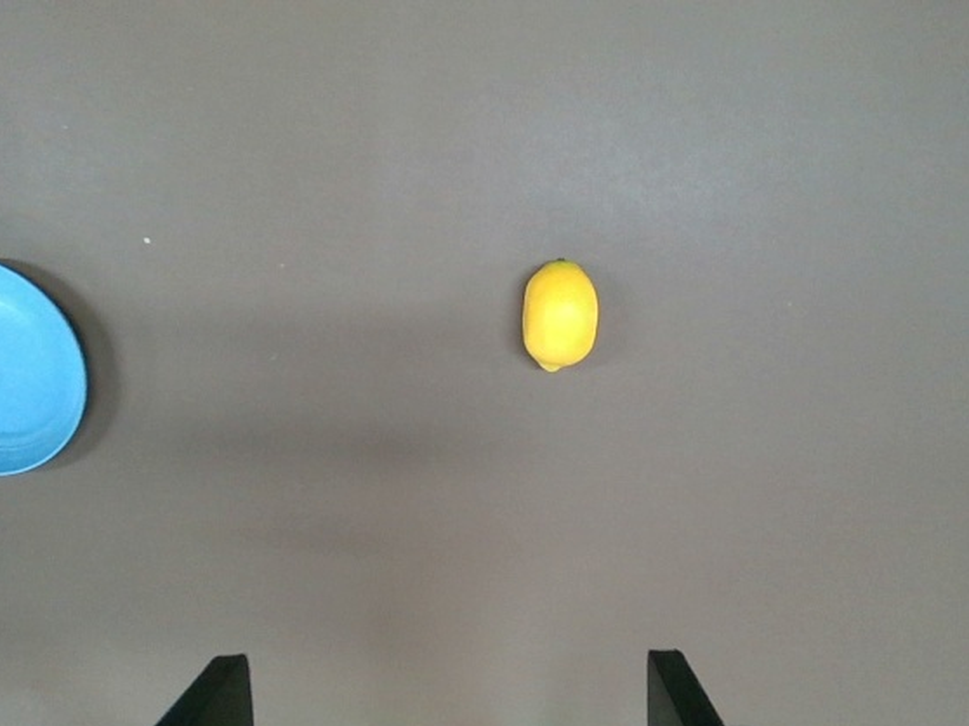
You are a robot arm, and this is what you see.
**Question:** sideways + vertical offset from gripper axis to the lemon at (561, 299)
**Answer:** 6.8 cm to the right and 11.1 cm up

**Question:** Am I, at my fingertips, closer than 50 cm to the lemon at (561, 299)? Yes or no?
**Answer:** Yes

